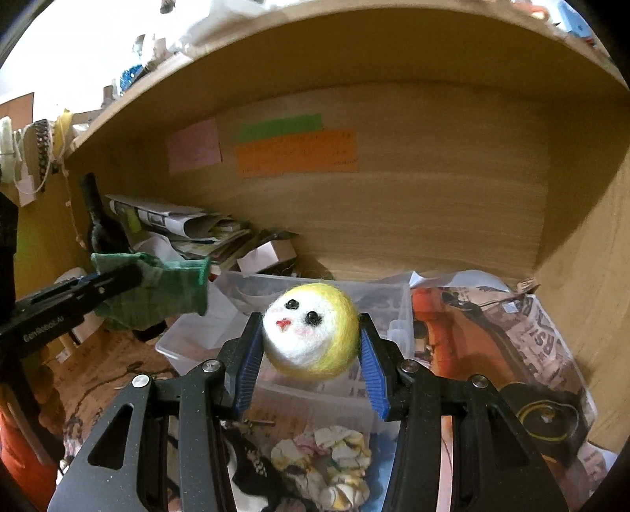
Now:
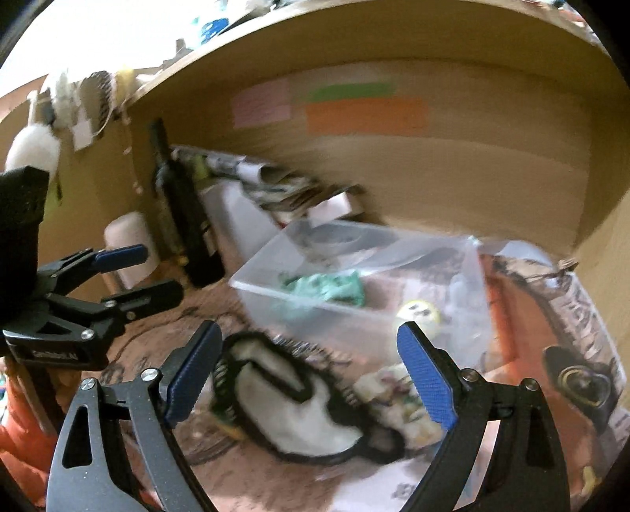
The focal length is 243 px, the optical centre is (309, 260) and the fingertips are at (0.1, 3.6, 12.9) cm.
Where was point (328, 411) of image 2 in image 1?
[236, 480]
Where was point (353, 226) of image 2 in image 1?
[278, 279]
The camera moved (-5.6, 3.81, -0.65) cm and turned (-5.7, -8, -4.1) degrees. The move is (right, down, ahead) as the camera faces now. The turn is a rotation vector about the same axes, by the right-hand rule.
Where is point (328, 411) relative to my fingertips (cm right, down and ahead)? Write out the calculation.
Same point in image 1: (236, 480)
Lens distortion: too large to triangulate
Depth by eye: about 14.1 cm
Right of the camera: about 1.3 cm
Down from the camera: about 10.2 cm
From the fingertips = (right, down, depth) - fingertips = (1.3, 10.2, 14.1) - (0.1, 3.6, 12.9) = (1.2, 6.6, 1.2) cm
If I closed now, would that point be between the fingertips? no
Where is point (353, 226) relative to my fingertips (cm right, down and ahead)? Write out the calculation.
Same point in image 1: (278, 279)
Lens distortion: small
Without the rotation = (278, 279) rotated by (5.7, 8, 4.1) degrees = (312, 254)
Parallax in x = 312 - 353 = -41 px
Pixels from centre = 312 - 309 = 3 px
Depth = (focal length * move right - pixels from centre * move ahead) / parallax = (243 * (-5.6) - 3 * (-0.65)) / (-41) = (-1360.8 - (-1.95)) / (-41) = -1358.85 / (-41) = 33.1 cm
Right of the camera: about 6.1 cm
Down from the camera: about -4.8 cm
From the fingertips = (right, down, depth) - fingertips = (6.1, -4.8, 33.1) - (0.1, 3.6, 12.9) = (6.0, -8.4, 20.2) cm
If I closed now, would that point be between the fingertips? no
